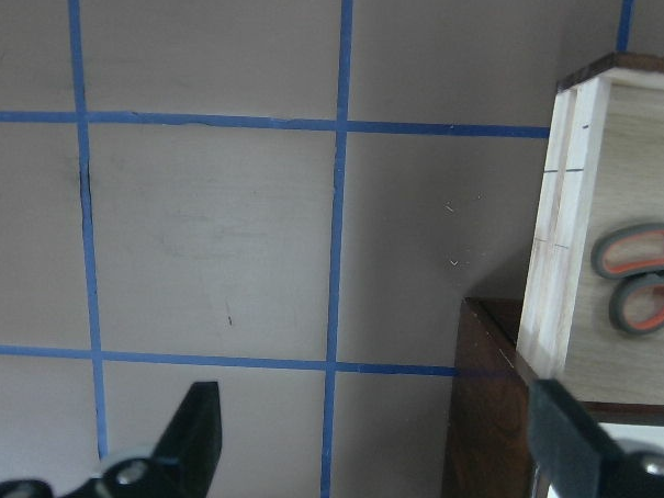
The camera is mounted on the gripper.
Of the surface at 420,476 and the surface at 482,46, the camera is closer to the surface at 482,46.
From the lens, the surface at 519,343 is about 37.5 cm away.
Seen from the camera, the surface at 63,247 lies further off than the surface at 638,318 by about 13.8 cm.
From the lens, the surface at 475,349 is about 43.3 cm away.
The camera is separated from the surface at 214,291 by 49.7 cm.
